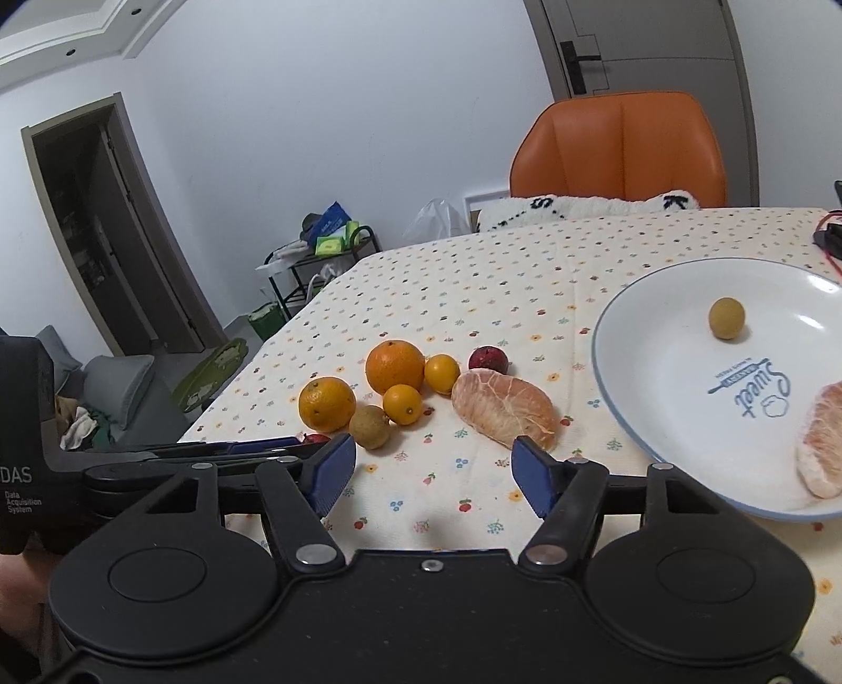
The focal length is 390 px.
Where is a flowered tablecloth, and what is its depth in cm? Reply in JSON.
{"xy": [474, 295], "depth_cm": 37.3}
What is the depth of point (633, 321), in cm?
21.6
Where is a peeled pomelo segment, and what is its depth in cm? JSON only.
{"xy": [503, 408], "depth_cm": 21.3}
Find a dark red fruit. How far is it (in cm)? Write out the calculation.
Position in the image: (488, 359)
Edge pixels: (470, 356), (509, 362)
Size in the image = √((509 - 470)² + (362 - 356)²) = 39 px
Physical size ≈ 2.6 cm
Depth = focal length · physical size / size in the image = 390 · 2.6 / 39 = 26.0 cm
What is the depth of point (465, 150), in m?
1.582
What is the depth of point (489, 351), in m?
0.253
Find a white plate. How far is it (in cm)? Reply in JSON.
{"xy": [658, 379], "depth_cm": 19.9}
